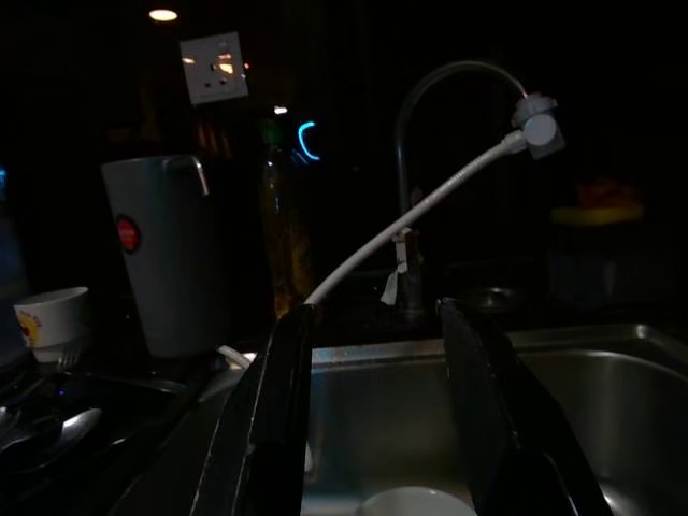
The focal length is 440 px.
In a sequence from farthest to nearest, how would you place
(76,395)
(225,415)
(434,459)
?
(434,459) > (76,395) > (225,415)

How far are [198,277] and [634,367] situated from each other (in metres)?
0.491

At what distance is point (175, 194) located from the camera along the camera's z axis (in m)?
0.497

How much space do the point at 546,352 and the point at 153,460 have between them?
41.6 centimetres

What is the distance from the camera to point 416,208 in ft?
1.493

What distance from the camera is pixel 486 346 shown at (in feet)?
0.273

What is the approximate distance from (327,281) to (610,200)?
346 millimetres

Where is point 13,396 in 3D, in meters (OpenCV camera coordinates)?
(-0.363, 0.159, 0.472)

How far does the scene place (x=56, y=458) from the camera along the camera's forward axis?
0.338 metres

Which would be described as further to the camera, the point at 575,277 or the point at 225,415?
the point at 575,277

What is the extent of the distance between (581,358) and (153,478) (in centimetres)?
44.6

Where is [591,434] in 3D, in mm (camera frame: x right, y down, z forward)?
(269, 201, 472)

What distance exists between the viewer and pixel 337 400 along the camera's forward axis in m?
0.509

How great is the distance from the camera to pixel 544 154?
1.380 feet

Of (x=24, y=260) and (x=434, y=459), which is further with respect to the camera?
(x=24, y=260)

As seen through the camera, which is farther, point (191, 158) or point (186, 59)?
point (186, 59)

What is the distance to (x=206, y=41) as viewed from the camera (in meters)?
0.592

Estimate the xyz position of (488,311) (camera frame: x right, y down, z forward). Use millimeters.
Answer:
(182, 76, 551)

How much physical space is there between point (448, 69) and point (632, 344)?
1.191 ft

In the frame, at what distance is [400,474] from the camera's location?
0.518 meters

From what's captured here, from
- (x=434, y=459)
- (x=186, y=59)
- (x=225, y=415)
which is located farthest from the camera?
(x=186, y=59)

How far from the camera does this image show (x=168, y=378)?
0.481m

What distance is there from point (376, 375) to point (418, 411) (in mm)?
65
